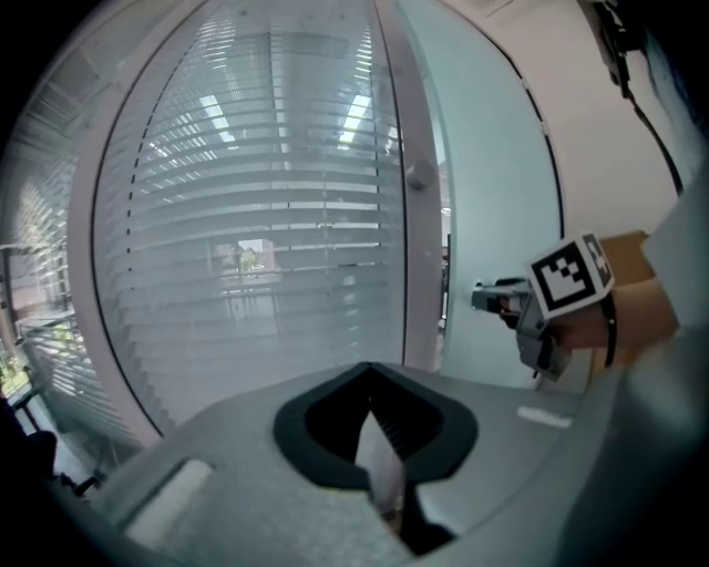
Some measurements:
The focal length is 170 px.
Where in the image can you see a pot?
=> No pot visible.
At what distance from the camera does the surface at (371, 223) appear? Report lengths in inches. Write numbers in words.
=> Seven inches.
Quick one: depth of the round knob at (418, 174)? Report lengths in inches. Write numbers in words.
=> Six inches.
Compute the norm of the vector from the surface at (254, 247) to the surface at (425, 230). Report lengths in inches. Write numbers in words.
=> Seven inches.
